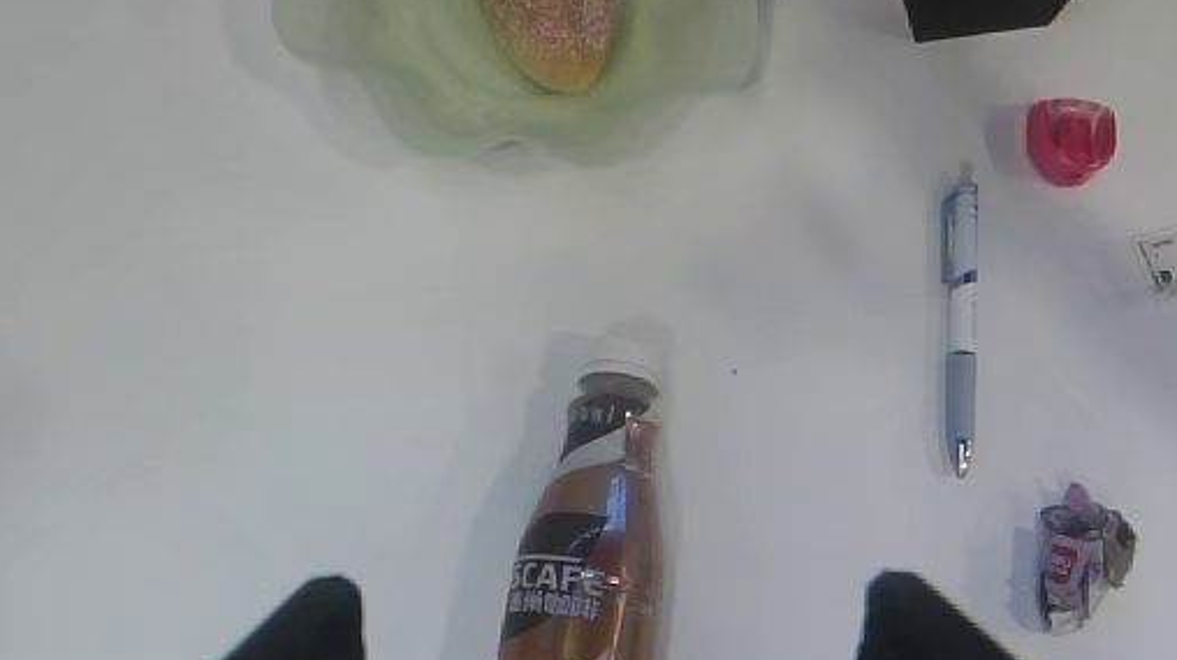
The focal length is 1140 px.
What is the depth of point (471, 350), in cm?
49.1
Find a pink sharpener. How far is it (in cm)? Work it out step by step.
Location: (1069, 133)
Opposite edges: (1071, 100), (1071, 186)
Size in pixels = 186 - 100 = 86 px
Physical size ≈ 4.0 cm
Distance from the camera = focal length × physical size / size in pixels = 1140 × 4.0 / 86 = 53.0 cm
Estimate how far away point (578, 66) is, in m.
0.50
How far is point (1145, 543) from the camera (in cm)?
49.4
